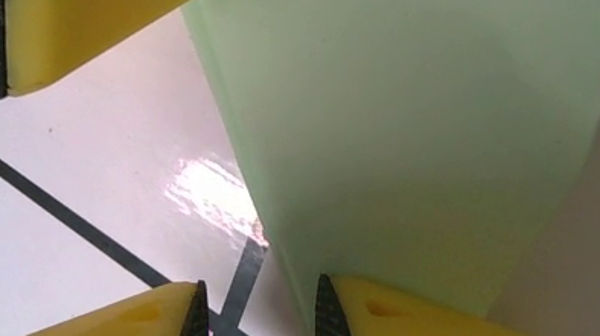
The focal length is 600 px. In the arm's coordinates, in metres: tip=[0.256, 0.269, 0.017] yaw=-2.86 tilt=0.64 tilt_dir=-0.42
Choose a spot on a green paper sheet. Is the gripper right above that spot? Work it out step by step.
Green paper sheet: pixel (422, 37)
Spot straight below the gripper: (287, 293)
Gap right in the image ≈ 0.023 m
Gap up in the image ≈ 0.042 m
Image right, in the arm's axes = (cos(yaw), sin(yaw)) = (cos(-2.86), sin(-2.86)) = (-0.961, -0.278)
Image up, in the arm's axes = (-sin(yaw), cos(yaw)) = (0.278, -0.961)
Move = gap right × image right + gap up × image up = 0.023 × (-0.961, -0.278) + 0.042 × (0.278, -0.961) = (-0.010, -0.047) m
New position = tip + move = (0.256, 0.269) + (-0.010, -0.047) = (0.246, 0.222) m
Length of the move = √((-0.010)² + (-0.047)²) = 0.048 m
Lined up (within 0.02 m)? 0.048 ≥ 0.02, so no
